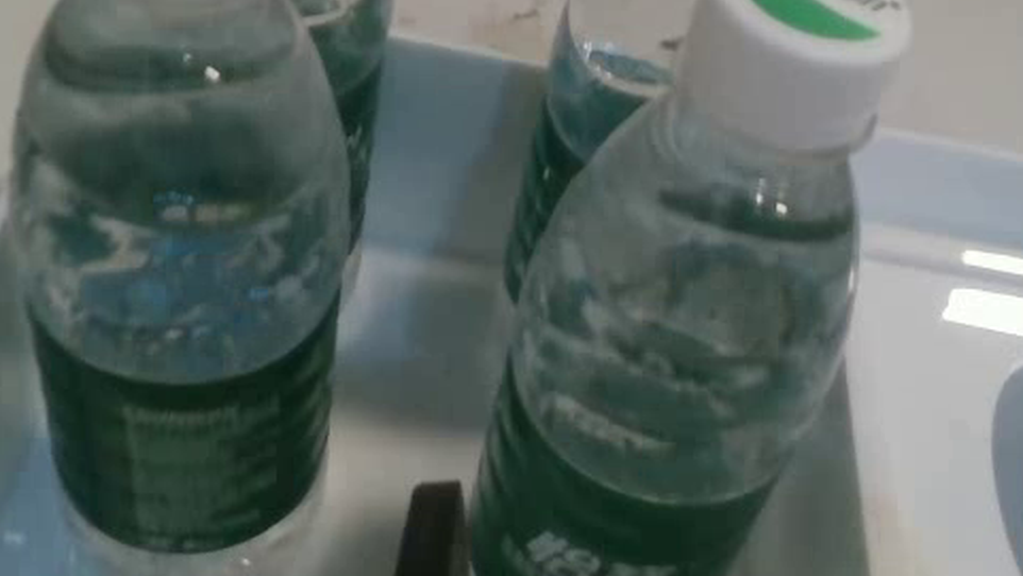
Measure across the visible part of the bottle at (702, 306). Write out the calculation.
Actual size ≈ 5.7 cm
Endpoints: (550, 230), (835, 372)
Size in the image = sqrt((835 - 550)^2 + (372 - 230)^2) = 318 px
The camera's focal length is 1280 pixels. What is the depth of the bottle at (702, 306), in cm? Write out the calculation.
Depth = focal length * actual size / size in the image = 1280 * 5.7 / 318 = 22.9 cm
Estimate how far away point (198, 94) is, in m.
0.20
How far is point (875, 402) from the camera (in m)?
0.29
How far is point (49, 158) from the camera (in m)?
0.21
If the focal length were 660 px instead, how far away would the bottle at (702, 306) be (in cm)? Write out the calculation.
Depth = focal length * actual size / size in the image = 660 * 5.7 / 318 = 11.8 cm
